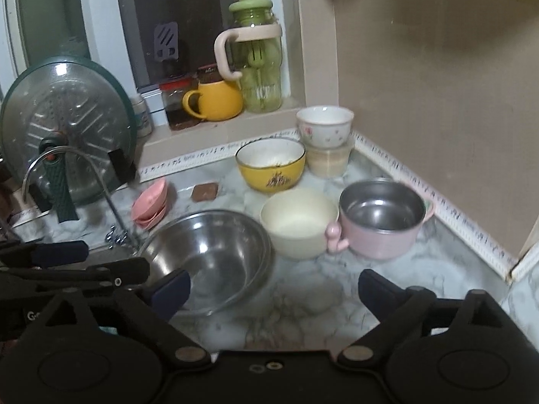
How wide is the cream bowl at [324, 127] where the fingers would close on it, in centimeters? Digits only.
9.9

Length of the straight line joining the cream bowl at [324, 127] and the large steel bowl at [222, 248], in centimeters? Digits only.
27.0

